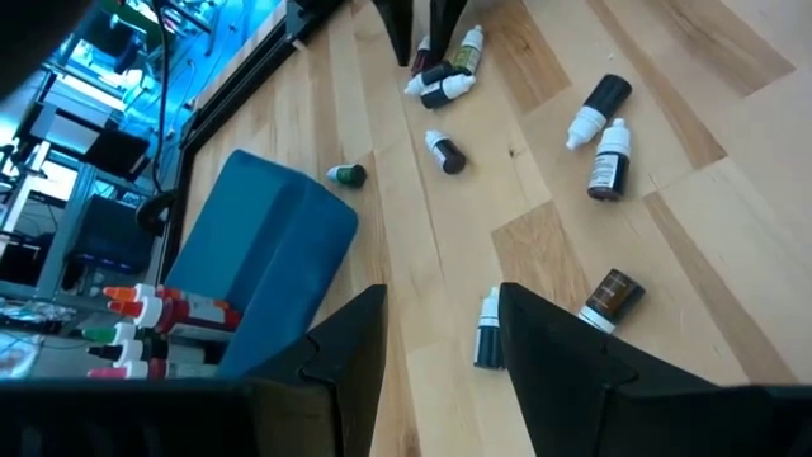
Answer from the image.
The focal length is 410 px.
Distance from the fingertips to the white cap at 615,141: seventeen centimetres.
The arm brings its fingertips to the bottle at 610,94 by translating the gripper eleven centimetres to the right, five centimetres up and sixteen centimetres forward.
